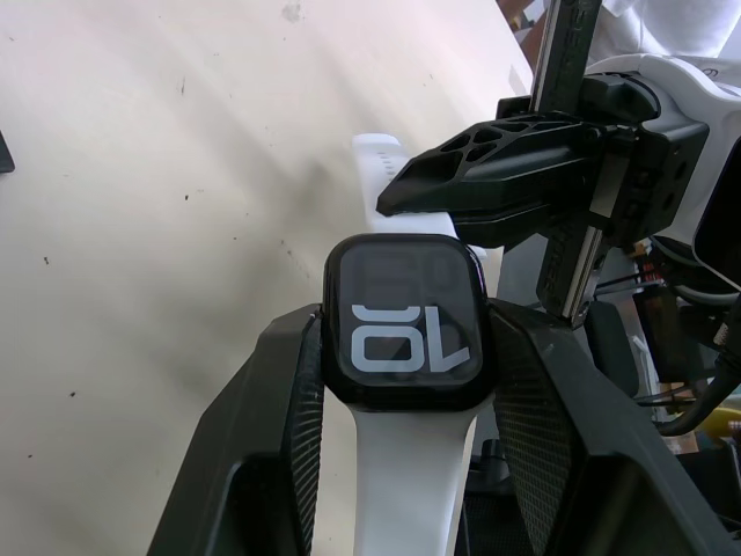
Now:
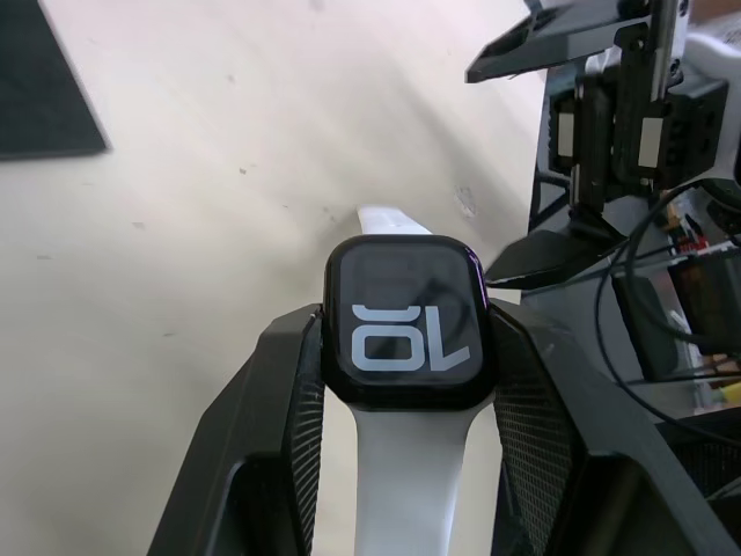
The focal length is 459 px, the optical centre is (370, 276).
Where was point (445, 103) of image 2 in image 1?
[400, 119]
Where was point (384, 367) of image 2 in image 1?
moved
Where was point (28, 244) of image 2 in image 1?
out of view
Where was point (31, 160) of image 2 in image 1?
out of view
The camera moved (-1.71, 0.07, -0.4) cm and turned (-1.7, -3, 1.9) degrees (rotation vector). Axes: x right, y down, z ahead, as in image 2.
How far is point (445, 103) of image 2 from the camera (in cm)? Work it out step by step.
Same point in image 1: (400, 119)
Lens distortion: small
With the camera's turn undone = (400, 119) rotated by (1.7, 3, -1.9) degrees = (419, 102)
Shift in x = 419 - 445 = -26 px
Pixels from centre = 419 - 370 = 49 px
Depth = (focal length * move right - pixels from centre * move ahead) / shift = (459 * (-1.71) - 49 * (-0.4)) / (-26) = (-784.89 - (-19.6)) / (-26) = -765.29 / (-26) = 29.4 cm
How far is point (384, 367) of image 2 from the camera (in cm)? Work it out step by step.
Same point in image 1: it moved, so can't triangulate
Depth by eye: about 8.5 cm
